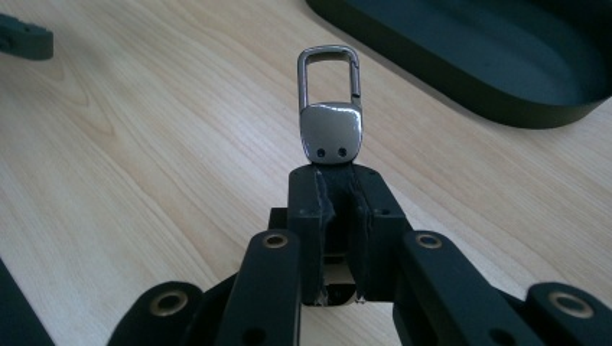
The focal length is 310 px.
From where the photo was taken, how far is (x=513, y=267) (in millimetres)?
194

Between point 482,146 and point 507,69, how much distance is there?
82mm

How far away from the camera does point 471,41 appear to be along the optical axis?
0.275 meters

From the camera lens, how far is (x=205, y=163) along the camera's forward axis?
0.740ft

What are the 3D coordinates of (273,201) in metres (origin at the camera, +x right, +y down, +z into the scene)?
(-0.022, 0.019, 0.213)

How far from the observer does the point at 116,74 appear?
262 millimetres

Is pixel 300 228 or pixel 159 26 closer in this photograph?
pixel 300 228

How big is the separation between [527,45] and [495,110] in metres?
0.095

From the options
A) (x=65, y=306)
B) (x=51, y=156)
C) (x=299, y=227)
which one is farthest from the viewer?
(x=51, y=156)

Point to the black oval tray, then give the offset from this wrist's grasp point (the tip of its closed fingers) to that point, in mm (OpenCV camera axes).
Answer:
(505, 65), offset (160, -97, 151)

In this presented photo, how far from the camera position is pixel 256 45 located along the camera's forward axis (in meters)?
0.275

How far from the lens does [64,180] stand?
0.220 meters

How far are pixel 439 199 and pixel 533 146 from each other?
8.9 centimetres

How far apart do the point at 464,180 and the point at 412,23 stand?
157 millimetres

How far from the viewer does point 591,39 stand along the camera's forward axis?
0.270 metres

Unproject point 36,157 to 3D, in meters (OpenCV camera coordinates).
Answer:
(-0.196, -0.011, 0.228)

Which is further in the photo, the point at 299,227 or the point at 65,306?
the point at 65,306

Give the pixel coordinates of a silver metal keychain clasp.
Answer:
(329,108)

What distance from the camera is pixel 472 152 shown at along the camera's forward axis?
0.751 feet
